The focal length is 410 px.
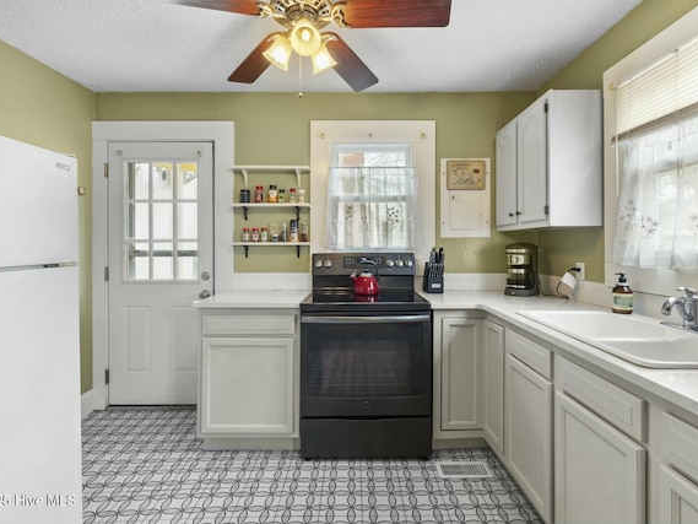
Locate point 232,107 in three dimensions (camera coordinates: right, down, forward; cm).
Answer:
(-86, -114, 306)

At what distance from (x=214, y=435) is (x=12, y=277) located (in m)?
1.55

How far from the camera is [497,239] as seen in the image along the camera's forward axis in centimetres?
304

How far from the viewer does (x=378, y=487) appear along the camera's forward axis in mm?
2097

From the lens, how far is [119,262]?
3.06 m

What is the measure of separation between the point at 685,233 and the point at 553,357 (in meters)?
0.70

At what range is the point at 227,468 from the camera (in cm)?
230

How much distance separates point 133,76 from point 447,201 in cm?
233

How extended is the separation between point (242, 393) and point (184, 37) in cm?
202

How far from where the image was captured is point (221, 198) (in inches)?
119

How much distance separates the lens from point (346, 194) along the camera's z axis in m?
2.97

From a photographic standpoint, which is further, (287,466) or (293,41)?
(287,466)

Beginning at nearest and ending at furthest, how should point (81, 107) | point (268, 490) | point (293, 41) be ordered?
1. point (293, 41)
2. point (268, 490)
3. point (81, 107)

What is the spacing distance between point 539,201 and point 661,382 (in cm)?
146

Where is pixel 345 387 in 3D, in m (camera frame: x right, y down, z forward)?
(-0.02, 0.71, 2.33)

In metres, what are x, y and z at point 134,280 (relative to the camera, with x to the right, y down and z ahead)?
(-1.58, 0.14, 3.07)

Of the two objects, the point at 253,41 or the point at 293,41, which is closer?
the point at 293,41

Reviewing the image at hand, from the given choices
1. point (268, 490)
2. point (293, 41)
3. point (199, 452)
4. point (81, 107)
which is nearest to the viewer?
point (293, 41)

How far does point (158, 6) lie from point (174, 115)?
3.77 feet

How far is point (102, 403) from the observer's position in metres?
3.07

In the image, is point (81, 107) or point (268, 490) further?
point (81, 107)

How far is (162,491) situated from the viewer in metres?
2.08

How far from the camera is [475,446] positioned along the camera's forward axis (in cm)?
248
